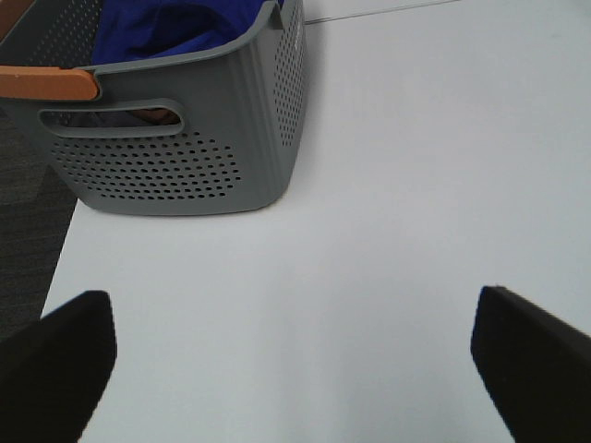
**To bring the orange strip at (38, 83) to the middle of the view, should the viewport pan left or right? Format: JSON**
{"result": "left"}

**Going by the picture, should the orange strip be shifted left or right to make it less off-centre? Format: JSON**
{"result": "right"}

